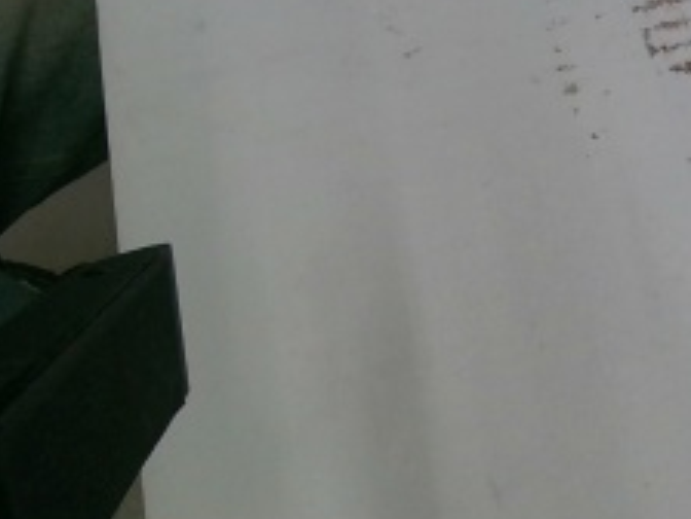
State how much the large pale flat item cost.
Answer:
I can't tell its cost from the photo.
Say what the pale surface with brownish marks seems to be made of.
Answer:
Possibly paper or cardboard
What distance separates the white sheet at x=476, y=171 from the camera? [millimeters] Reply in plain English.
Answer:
That's 258 mm.
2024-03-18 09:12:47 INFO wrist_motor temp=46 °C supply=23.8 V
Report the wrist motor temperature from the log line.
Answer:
46 °C
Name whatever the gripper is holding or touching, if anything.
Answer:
Possibly the large pale sheet; contact is unclear
